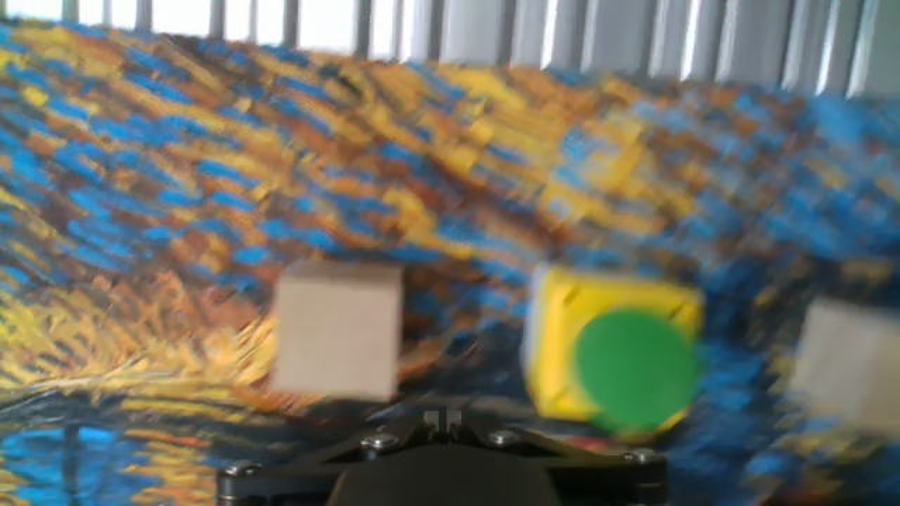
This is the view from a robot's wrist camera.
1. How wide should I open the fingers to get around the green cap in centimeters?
5.2cm
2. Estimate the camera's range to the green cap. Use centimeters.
29.3cm
